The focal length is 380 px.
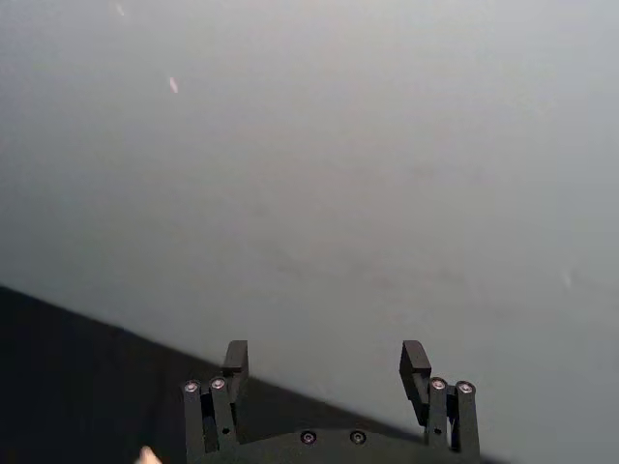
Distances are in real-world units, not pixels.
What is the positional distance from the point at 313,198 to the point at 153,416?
296mm

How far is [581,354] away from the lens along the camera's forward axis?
1.118 ft

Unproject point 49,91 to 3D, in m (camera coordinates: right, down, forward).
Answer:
(-0.371, -0.203, 0.543)

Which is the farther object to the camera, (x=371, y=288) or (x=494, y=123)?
(x=371, y=288)

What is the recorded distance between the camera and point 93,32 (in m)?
0.489

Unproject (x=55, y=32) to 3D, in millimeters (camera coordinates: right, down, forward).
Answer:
(-344, -273, 515)

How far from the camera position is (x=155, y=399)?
17.18 inches

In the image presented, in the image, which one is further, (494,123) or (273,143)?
(273,143)

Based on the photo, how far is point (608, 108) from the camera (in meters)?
0.296

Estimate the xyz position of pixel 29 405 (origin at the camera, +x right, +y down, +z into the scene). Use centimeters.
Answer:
(-30.9, 19.3, 42.0)

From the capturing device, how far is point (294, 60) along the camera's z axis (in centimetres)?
39.1

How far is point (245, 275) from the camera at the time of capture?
1.555 ft

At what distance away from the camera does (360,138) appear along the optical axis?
1.248 feet

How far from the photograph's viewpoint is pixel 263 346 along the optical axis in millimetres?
486

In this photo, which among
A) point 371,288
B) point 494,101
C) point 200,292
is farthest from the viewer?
point 200,292

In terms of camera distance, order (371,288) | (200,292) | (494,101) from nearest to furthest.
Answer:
(494,101)
(371,288)
(200,292)

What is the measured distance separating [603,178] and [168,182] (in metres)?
0.459

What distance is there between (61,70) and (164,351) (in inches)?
16.47

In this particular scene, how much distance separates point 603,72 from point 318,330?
0.357 m

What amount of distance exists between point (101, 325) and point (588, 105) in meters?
0.658

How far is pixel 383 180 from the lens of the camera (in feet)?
1.245

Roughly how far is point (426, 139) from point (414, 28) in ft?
0.324
